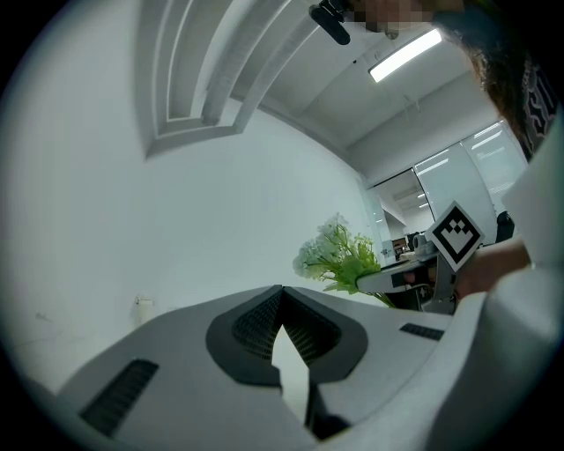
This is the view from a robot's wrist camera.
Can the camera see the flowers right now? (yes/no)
Yes.
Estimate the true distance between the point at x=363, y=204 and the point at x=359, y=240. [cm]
Approximately 189.2 centimetres.
